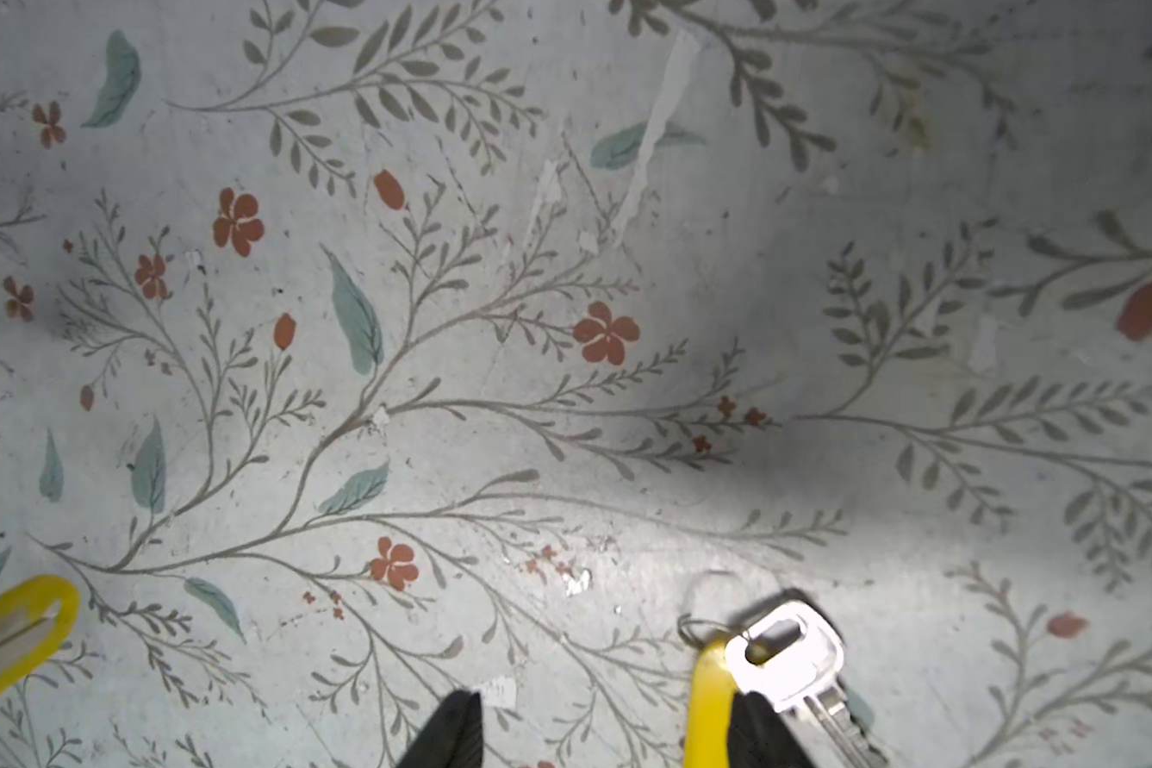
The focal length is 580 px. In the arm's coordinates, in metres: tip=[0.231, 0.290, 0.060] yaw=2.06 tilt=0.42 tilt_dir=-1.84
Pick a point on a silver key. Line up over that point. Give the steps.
Silver key: pixel (794, 676)
Going straight down, the gripper lands at: (664, 574)
Offset right in the image ≈ 0.032 m
Offset up in the image ≈ -0.019 m
Image right, in the arm's axes = (cos(yaw), sin(yaw)) = (cos(2.06), sin(2.06)) = (-0.470, 0.883)
Image up, in the arm's axes = (-sin(yaw), cos(yaw)) = (-0.883, -0.470)
Move = offset right * image right + offset up * image up = 0.032 * (-0.470, 0.883) + (-0.019) * (-0.883, -0.470) = (0.002, 0.037) m
Goal = tip + move = (0.231, 0.290) + (0.002, 0.037) = (0.233, 0.327) m
Distance to move = sqrt(0.002^2 + 0.037^2) = 0.037 m
Lined up already (within 0.02 m)? 0.037 >= 0.02, so no
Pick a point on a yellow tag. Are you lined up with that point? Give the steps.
Yellow tag: pixel (714, 690)
Going straight down, the gripper lands at: (664, 574)
Offset right in the image ≈ 0.013 m
Offset up in the image ≈ -0.026 m
Image right, in the arm's axes = (cos(yaw), sin(yaw)) = (cos(2.06), sin(2.06)) = (-0.470, 0.883)
Image up, in the arm's axes = (-sin(yaw), cos(yaw)) = (-0.883, -0.470)
Move = offset right * image right + offset up * image up = 0.013 * (-0.470, 0.883) + (-0.026) * (-0.883, -0.470) = (0.017, 0.024) m
Goal = tip + move = (0.231, 0.290) + (0.017, 0.024) = (0.248, 0.314) m
Distance to move = sqrt(0.017^2 + 0.024^2) = 0.029 m
Lined up (within 0.02 m)? 0.029 >= 0.02, so no
